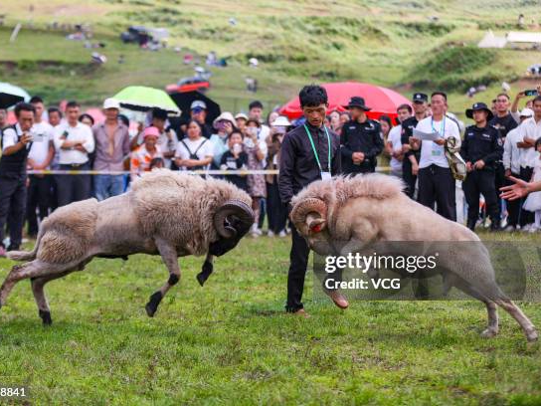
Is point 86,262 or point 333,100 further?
point 333,100

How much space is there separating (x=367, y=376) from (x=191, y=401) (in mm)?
1366

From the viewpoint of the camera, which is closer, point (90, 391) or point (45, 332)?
point (90, 391)

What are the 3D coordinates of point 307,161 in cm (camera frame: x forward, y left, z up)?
(929, -38, 42)

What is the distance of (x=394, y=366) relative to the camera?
7115mm

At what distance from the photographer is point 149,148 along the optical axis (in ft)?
52.9

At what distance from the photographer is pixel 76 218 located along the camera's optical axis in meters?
9.04

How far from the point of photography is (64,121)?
16.6 m

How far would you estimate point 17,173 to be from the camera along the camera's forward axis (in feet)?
46.1

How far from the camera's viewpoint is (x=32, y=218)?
17.0 meters

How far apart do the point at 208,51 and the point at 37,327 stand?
3507 cm

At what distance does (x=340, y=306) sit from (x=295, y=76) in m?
31.1

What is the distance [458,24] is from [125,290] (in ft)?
26.3

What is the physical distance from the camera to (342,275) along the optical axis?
352 inches

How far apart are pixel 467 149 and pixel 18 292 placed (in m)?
8.06

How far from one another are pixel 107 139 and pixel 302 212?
342 inches

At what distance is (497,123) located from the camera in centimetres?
1615

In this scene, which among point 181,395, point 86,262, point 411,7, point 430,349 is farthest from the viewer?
point 411,7

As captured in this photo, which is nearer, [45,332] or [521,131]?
[45,332]

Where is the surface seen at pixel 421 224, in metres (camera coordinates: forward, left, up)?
(8.17, -1.36, -0.19)

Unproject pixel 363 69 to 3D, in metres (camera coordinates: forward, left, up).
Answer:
(31.03, -3.18, 4.58)

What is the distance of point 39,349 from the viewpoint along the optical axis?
7.97 metres

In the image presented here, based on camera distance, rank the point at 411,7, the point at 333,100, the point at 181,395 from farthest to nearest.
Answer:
the point at 333,100 > the point at 411,7 > the point at 181,395
